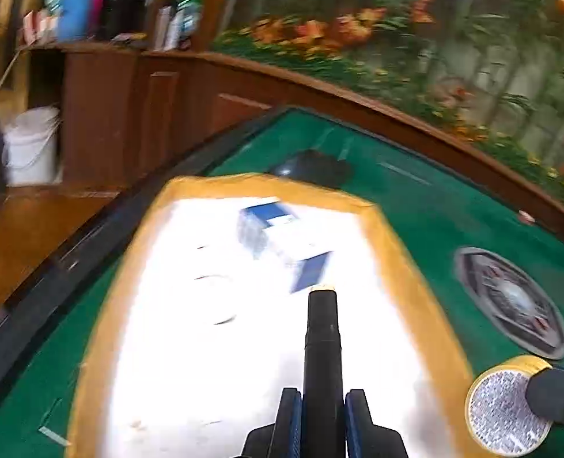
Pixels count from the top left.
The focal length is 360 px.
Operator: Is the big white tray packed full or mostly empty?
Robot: Mostly empty
Operator: How far does the camera sit from the spot at column 543, row 155? (Unit: millimetres) Answer in a sentence.
Robot: The spot at column 543, row 155 has a depth from the camera of 1227 mm.
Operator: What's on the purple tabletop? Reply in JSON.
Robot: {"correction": "The tabletop is green, not purple", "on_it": ["white tray with a yellow-orange rim", "round grey and black object"]}
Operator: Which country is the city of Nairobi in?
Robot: Nairobi is in Kenya.
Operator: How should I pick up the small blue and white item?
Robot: Grip it gently by its opposite sides and lift it straight up so it clears the rim around it.
